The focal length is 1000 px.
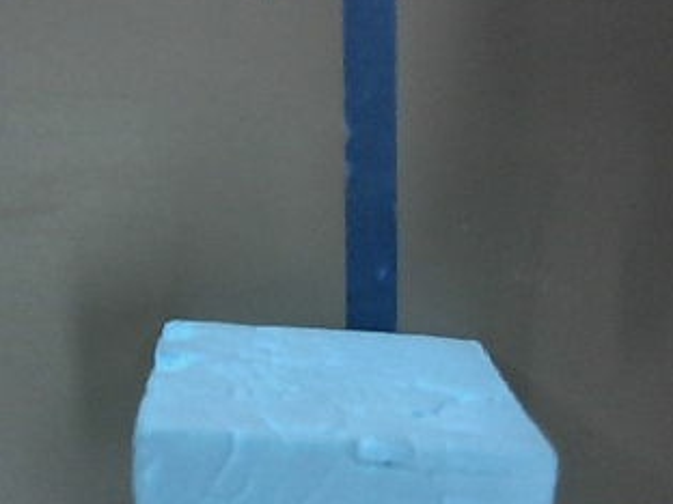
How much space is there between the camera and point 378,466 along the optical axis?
0.458ft

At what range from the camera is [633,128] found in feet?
0.63

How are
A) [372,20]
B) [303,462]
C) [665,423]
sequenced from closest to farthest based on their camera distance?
[303,462] → [372,20] → [665,423]

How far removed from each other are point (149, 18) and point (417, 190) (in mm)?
60

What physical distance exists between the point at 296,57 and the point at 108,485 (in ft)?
0.30

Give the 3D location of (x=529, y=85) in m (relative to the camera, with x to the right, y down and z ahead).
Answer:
(0.036, -0.031, 0.190)

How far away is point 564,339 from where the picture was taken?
200 millimetres

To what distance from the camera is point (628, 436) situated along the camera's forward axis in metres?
0.20

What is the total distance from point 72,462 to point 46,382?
1.7cm

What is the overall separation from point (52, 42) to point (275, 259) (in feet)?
0.19

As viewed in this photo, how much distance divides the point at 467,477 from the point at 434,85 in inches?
3.09

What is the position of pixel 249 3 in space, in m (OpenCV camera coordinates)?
(-0.016, -0.046, 0.183)

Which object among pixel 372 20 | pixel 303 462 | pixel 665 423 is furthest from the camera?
pixel 665 423

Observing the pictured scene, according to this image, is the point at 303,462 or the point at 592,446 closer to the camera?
the point at 303,462

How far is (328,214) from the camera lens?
192 millimetres

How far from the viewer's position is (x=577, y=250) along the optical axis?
7.75 inches

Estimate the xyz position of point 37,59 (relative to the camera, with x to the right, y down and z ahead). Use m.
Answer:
(-0.055, -0.036, 0.182)

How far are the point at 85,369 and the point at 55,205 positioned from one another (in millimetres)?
33

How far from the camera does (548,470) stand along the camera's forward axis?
14.1cm

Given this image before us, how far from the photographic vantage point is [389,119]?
189 millimetres

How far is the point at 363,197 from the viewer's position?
19.1cm

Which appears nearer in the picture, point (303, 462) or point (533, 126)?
point (303, 462)

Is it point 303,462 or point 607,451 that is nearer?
point 303,462
